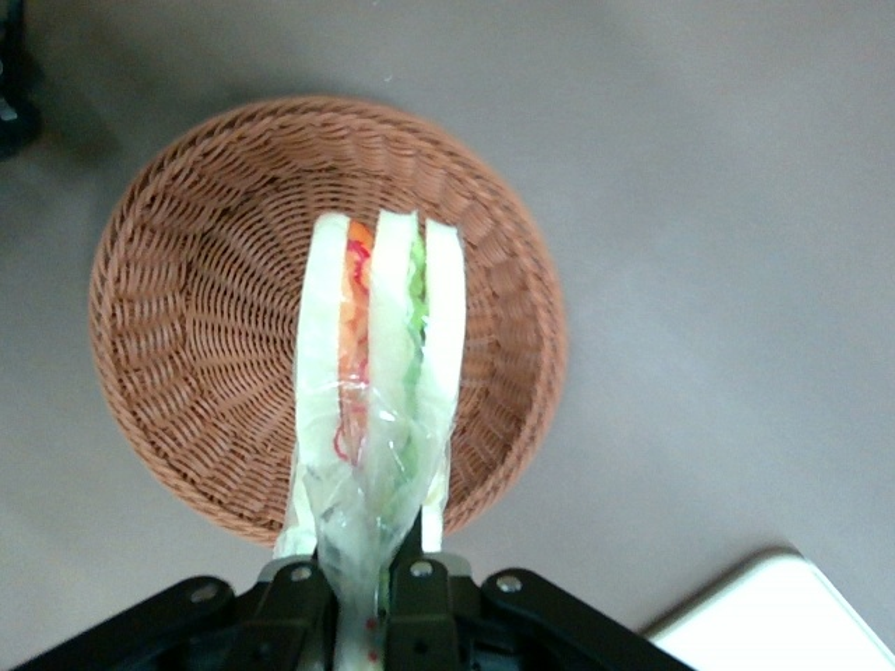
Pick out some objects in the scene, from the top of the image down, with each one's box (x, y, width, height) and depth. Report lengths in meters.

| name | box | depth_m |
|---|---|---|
| brown wicker basket | [90, 96, 476, 449] | 0.367 |
| white rectangular object | [650, 554, 245, 117] | 0.441 |

